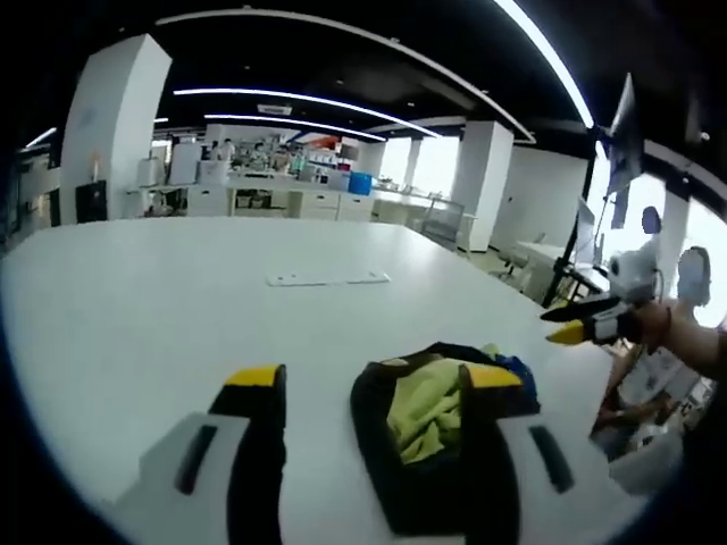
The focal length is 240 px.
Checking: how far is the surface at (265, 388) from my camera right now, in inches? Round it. 3 inches
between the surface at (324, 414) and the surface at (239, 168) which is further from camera The surface at (239, 168)
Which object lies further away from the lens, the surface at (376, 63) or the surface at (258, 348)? The surface at (376, 63)
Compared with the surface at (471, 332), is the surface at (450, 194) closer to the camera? No
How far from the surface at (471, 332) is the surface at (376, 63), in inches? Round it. 153 inches
